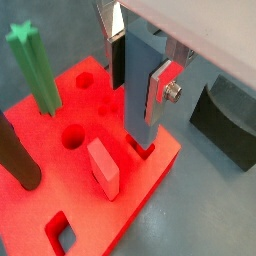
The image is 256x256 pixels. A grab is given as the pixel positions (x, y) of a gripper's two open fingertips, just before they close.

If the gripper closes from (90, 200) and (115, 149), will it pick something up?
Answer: Yes

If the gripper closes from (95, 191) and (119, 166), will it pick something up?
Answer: Yes

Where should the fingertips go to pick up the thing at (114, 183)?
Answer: [[91, 187], [117, 162]]

